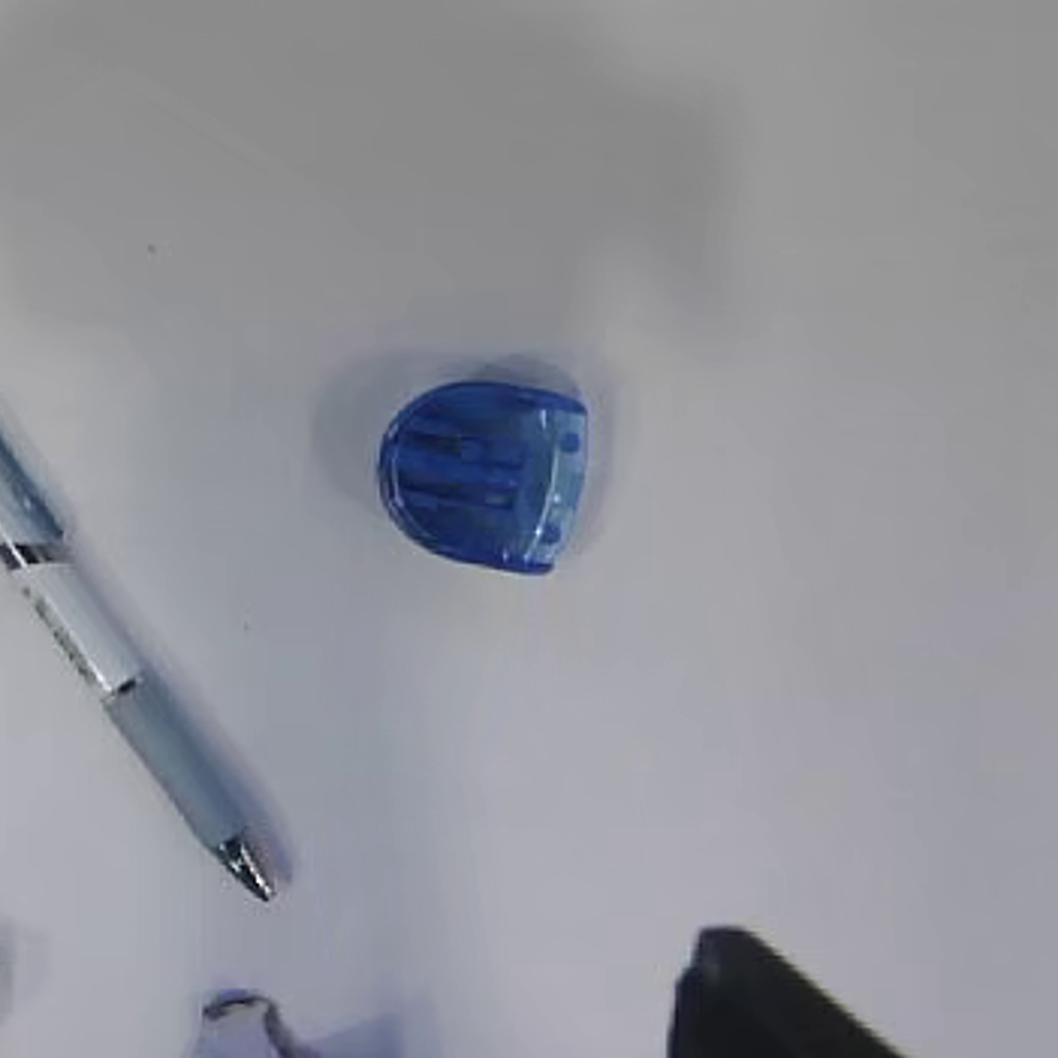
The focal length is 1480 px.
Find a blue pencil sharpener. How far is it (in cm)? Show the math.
Location: (480, 465)
Opposite edges: (380, 451), (581, 491)
Apparent span = √((581 - 380)² + (491 - 451)²) = 205 px
Actual span ≈ 4.1 cm
Depth = focal length × actual span / apparent span = 1480 × 4.1 / 205 = 29.6 cm
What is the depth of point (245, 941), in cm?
32.7
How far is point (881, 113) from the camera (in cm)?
28.8
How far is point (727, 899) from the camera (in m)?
0.31
